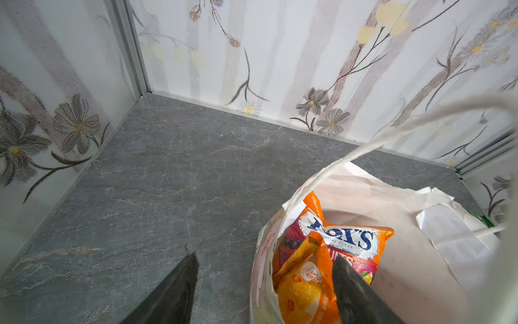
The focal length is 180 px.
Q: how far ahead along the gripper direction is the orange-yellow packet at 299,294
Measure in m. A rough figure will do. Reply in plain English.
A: The approach depth from the fingertips to the orange-yellow packet at 299,294 is about 0.03 meters.
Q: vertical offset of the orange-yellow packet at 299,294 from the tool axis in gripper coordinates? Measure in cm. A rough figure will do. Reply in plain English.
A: The TCP, moving up or down in the gripper's frame to center on the orange-yellow packet at 299,294, needs to go 8 centimeters down.
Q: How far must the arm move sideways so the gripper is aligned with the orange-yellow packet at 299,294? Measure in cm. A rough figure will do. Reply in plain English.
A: The arm's lateral step to align the jaws with the orange-yellow packet at 299,294 is 3 centimeters right.
